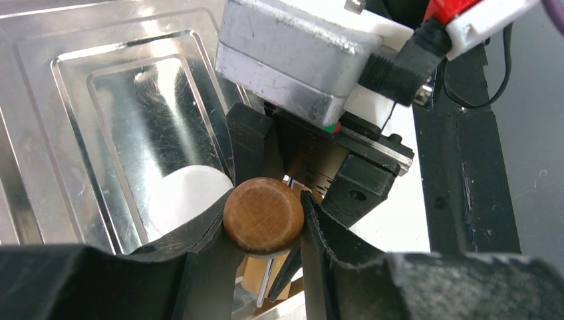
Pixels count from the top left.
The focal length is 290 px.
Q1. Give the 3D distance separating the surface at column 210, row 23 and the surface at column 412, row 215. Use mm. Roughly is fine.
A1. 302 mm

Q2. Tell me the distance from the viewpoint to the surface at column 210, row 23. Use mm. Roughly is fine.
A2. 299 mm

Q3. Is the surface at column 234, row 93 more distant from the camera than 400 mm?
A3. no

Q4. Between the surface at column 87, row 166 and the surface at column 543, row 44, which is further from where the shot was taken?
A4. the surface at column 543, row 44

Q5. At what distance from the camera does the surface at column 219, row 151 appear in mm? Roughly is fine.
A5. 275 mm

